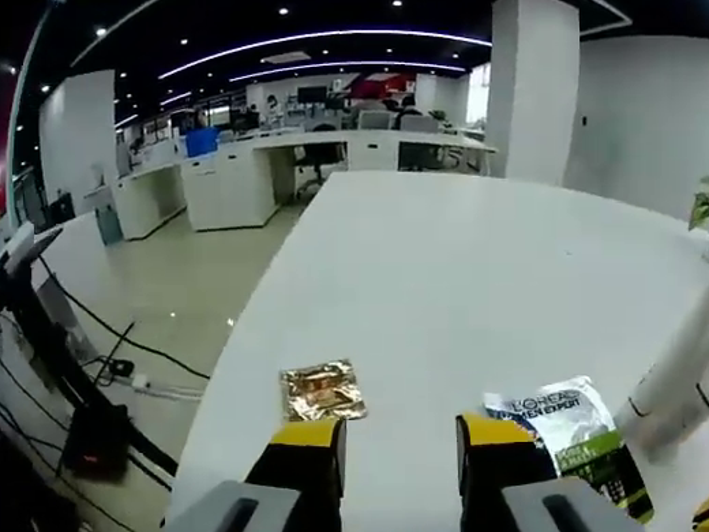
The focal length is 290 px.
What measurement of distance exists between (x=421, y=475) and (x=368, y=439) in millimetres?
46

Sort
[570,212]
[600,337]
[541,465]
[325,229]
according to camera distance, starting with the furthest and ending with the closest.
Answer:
[570,212], [325,229], [600,337], [541,465]

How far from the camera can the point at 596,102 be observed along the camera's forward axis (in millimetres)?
1855

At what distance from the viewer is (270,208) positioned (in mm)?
2598

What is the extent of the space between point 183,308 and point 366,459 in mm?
1722

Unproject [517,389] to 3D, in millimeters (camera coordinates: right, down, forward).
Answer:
(135, 104, 197)

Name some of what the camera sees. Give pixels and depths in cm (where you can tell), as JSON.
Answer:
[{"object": "gold foil sachet", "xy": [322, 389], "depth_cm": 21.9}, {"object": "white table", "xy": [464, 268], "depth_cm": 37.0}, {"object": "white tube", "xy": [672, 374]}]

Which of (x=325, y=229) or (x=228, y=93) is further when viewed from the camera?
(x=228, y=93)

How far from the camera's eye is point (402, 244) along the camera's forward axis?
17.18 inches

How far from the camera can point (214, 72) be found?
4.135m

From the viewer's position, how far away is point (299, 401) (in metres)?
0.209

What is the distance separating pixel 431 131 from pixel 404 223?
2827 mm

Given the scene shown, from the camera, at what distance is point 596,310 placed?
0.881 ft

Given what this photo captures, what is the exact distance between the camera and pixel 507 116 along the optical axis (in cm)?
203.3

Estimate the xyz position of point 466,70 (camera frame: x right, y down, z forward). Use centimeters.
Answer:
(202.0, -390.7, 436.1)

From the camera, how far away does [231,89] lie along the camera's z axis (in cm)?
455.0

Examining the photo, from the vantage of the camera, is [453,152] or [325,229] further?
[453,152]

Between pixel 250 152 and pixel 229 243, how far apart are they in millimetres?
763
